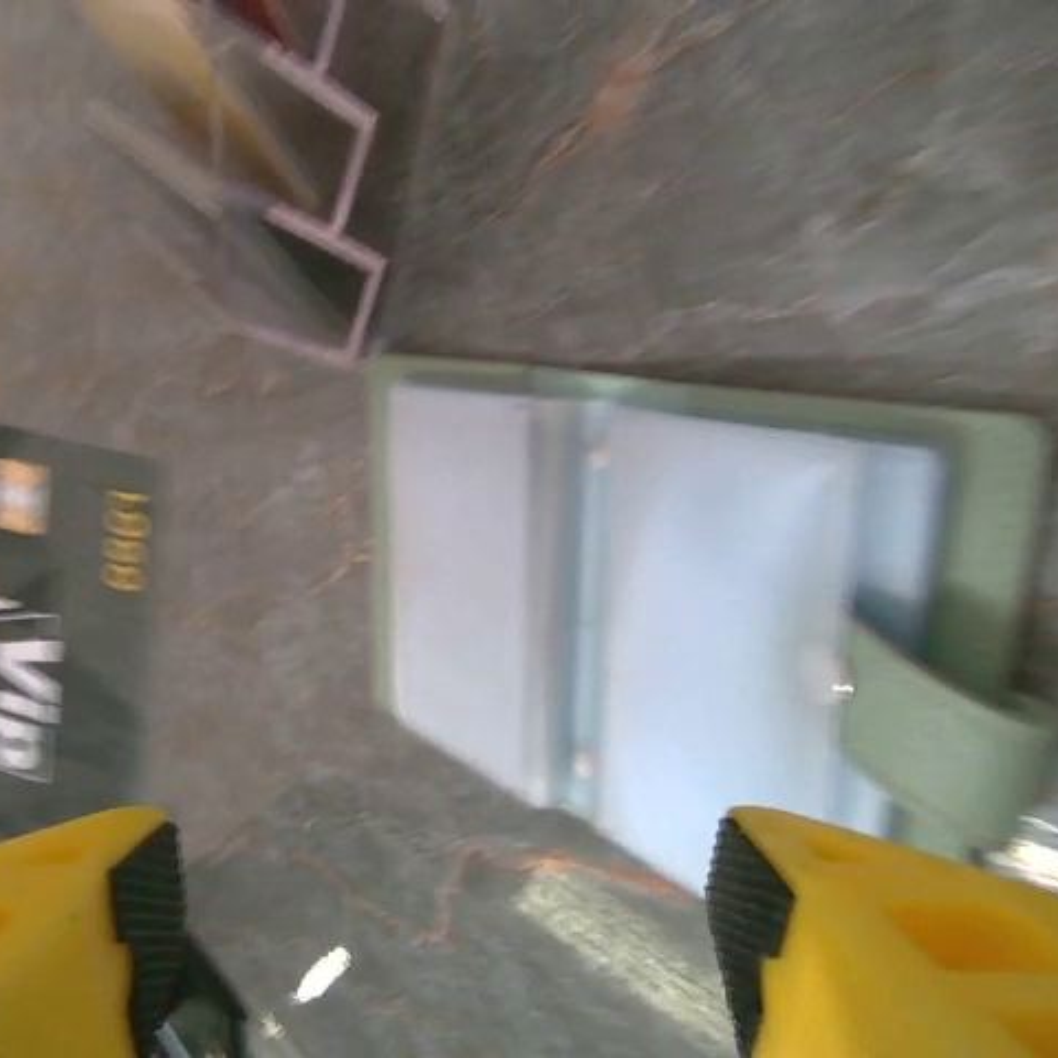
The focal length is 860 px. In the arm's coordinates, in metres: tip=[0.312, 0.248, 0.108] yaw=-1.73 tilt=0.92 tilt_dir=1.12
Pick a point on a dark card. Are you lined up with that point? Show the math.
Dark card: at (25, 743)
Where the gripper would land if it went straight down: (811, 674)
Error right in the image ≈ -0.078 m
Error up in the image ≈ -0.012 m
Image right, in the arm's axes = (cos(yaw), sin(yaw)) = (cos(-1.73), sin(-1.73)) = (-0.159, -0.987)
Image up, in the arm's axes = (-sin(yaw), cos(yaw)) = (0.987, -0.159)
Move = error right × image right + error up × image up = -0.078 × (-0.159, -0.987) + (-0.012) × (0.987, -0.159) = (0.001, 0.079) m
Target = tip + move = (0.312, 0.248) + (0.001, 0.079) = (0.313, 0.327) m
Distance to move = √(0.001² + 0.079²) = 0.079 m
Lined up (within 0.02 m)? 0.079 ≥ 0.02, so no
